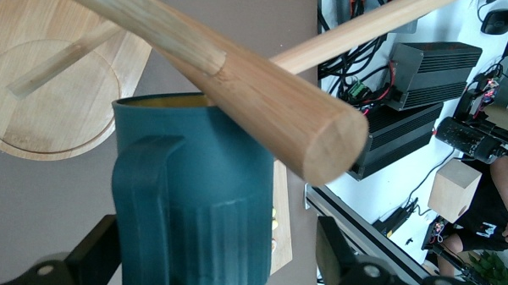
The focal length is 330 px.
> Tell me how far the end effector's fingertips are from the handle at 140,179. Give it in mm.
71
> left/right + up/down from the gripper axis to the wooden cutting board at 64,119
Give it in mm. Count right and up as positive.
[-165, 39]
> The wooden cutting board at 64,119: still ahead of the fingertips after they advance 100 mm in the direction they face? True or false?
True.
